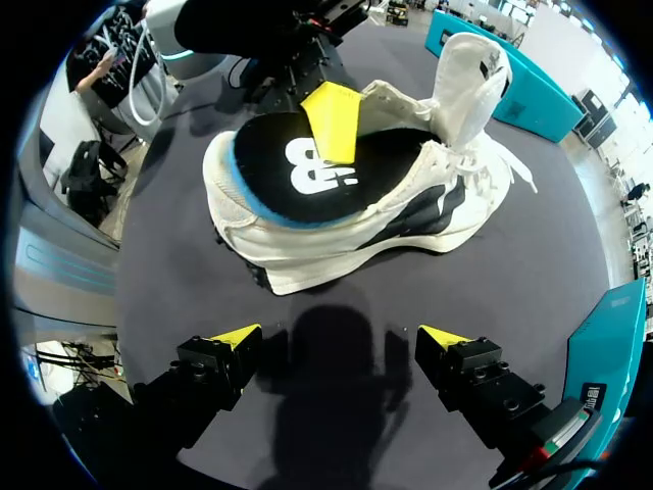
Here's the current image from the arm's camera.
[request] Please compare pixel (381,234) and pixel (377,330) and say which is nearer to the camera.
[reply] pixel (381,234)
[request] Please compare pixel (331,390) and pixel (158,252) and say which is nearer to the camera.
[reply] pixel (331,390)
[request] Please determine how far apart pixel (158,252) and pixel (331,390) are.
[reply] ~23.9 centimeters
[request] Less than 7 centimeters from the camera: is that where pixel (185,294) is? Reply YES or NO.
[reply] NO
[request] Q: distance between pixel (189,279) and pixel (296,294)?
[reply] ~11.7 centimeters
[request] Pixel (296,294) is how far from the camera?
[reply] ~18.1 centimeters
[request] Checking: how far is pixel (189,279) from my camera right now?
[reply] ~18.0 centimeters
